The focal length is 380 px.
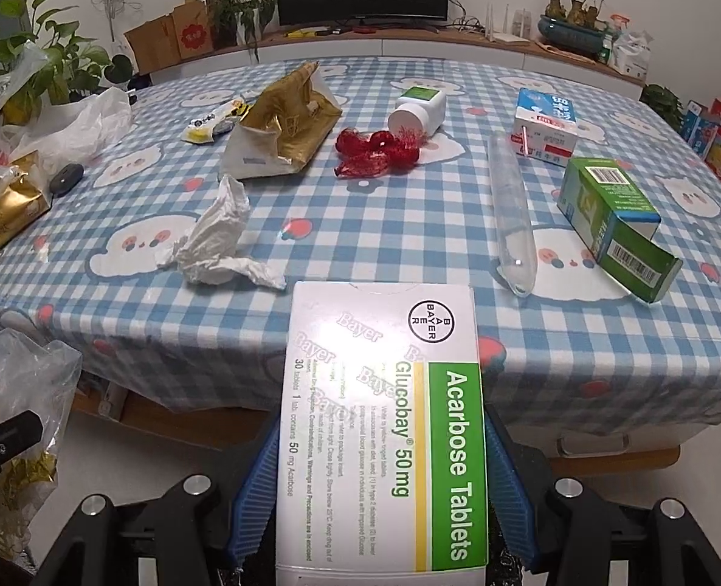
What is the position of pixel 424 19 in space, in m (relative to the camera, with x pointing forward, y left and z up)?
(1.284, -0.247, 1.188)

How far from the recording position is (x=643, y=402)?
198 mm

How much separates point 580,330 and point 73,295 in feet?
1.253

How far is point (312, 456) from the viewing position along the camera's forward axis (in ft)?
0.320

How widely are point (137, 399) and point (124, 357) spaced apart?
1.139 ft

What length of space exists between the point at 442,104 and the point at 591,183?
0.188 meters

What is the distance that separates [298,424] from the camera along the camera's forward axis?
103 millimetres

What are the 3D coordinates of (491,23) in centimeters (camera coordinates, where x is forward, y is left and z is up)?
(126.2, -54.1, 120.3)

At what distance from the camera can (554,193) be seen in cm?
29.4

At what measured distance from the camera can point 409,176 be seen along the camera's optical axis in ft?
1.018

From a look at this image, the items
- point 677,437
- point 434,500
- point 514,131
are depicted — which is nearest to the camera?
point 434,500

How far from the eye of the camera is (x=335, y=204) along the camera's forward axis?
0.289 m

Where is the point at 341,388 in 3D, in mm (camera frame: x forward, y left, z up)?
(108, 6, -28)

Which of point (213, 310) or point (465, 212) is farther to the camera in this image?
point (465, 212)

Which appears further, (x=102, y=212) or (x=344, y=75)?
(x=344, y=75)

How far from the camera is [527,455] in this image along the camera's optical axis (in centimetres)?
8.3

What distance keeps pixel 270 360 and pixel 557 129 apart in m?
0.321

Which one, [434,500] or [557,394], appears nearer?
[434,500]

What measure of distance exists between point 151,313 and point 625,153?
522 millimetres

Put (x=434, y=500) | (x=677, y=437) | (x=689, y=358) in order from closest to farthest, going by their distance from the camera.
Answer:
(x=434, y=500) < (x=689, y=358) < (x=677, y=437)

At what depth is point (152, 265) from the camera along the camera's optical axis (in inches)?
10.27

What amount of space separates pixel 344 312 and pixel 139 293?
20.1 centimetres

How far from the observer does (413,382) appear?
4.25 inches
